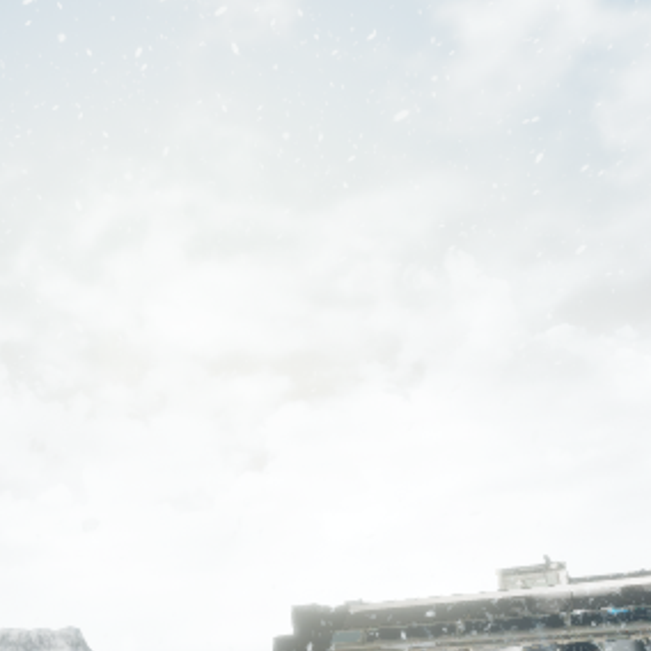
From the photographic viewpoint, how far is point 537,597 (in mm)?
27272

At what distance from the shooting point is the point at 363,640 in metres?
27.3

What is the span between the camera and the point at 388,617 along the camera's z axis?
94.6ft

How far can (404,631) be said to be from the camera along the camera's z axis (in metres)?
32.8

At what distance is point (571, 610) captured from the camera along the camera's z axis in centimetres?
2606

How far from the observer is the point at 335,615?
98.7ft

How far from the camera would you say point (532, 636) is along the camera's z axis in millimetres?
24877
